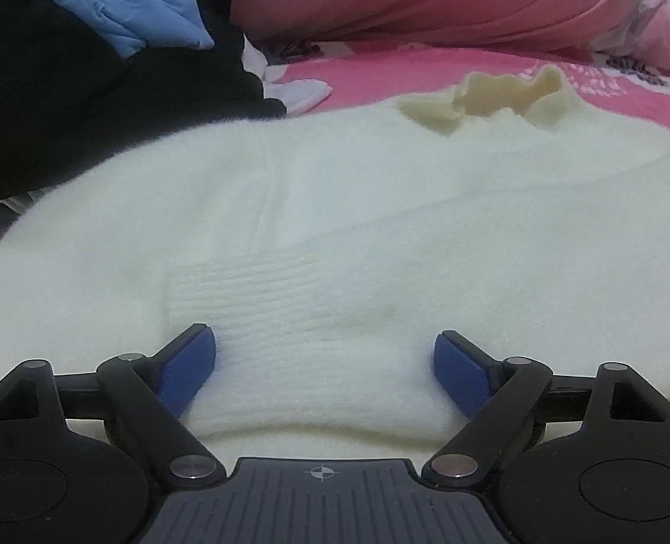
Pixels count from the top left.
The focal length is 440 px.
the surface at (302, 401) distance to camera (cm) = 12.5
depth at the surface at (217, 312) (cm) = 14.8
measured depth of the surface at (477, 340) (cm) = 14.5
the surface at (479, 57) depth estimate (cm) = 43.5
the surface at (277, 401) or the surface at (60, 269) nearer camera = surface at (277, 401)
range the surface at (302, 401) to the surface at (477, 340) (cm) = 6.3
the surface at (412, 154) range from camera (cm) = 23.9
